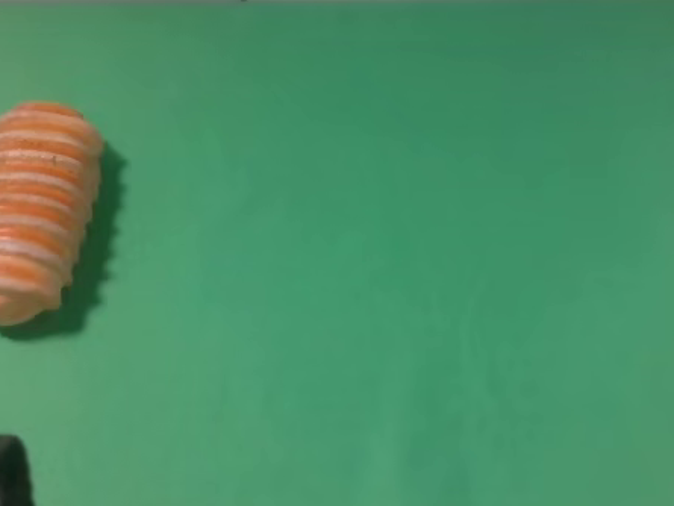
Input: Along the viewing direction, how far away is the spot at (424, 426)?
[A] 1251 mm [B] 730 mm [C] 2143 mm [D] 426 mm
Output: [D]
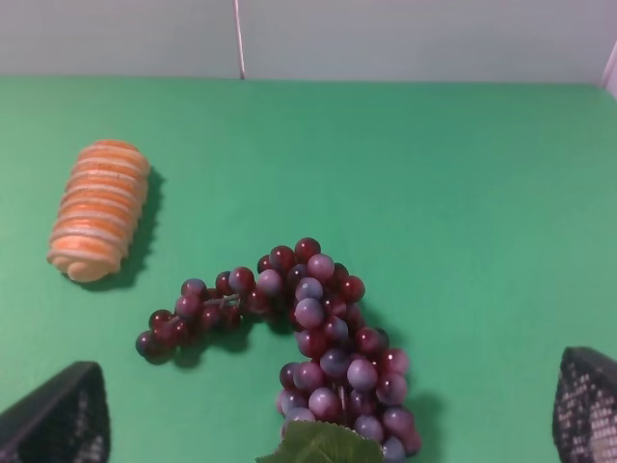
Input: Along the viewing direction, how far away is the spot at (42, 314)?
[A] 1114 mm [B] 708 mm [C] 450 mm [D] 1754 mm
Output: [C]
